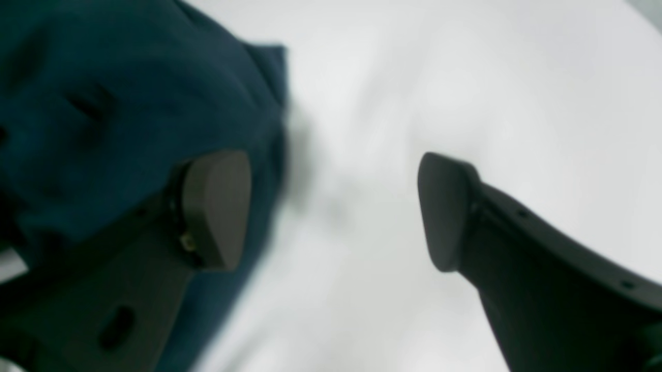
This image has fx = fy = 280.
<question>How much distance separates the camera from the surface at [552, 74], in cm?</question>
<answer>31.4 cm</answer>
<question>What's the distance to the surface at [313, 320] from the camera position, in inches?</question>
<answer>9.0 in</answer>
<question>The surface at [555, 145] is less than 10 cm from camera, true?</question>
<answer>No</answer>
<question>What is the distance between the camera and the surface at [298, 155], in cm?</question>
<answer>25.0 cm</answer>
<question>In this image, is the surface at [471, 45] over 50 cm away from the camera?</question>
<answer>No</answer>
